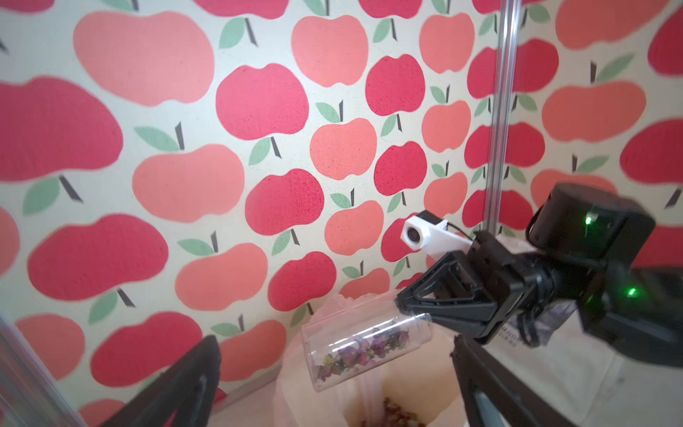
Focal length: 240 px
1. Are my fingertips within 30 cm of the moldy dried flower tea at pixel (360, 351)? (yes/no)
Yes
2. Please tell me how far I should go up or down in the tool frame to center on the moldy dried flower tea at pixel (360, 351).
Down 10.7 cm
